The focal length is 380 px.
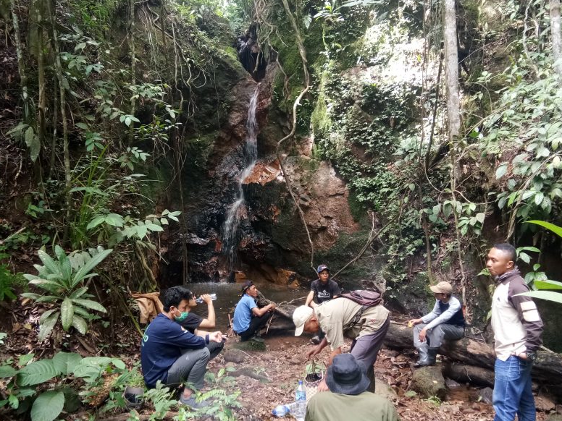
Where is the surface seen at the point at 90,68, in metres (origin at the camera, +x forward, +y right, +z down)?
(4.98, -2.54, -1.89)

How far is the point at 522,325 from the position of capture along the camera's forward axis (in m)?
3.44

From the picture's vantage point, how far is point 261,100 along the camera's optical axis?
11.0 metres

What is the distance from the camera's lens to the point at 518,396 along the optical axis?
3447 millimetres

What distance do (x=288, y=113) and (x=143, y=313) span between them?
6972 mm

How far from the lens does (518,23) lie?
703cm

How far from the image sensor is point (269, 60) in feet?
37.3

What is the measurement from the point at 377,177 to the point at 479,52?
10.0 feet

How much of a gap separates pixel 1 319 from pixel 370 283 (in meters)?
6.25

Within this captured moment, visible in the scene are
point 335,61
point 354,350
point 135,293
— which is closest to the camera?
point 354,350

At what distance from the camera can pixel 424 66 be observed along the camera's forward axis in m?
6.49

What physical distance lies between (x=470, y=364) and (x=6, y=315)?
557 cm

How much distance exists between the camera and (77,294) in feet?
11.2

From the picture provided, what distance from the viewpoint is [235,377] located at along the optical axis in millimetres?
4791

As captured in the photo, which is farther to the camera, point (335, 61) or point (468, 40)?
point (335, 61)

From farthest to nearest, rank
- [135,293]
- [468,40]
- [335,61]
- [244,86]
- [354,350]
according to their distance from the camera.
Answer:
[244,86] > [335,61] > [468,40] > [135,293] > [354,350]

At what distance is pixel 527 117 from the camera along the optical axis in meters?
5.30

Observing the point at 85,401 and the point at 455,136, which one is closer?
the point at 85,401

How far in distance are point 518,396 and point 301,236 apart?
6348 mm

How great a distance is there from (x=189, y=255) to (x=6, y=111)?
6494 mm

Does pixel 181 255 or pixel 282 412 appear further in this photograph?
pixel 181 255

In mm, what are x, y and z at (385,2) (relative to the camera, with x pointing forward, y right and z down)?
(8767, 2345, -4689)

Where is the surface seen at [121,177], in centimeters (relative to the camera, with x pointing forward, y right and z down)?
(579, -246, -51)
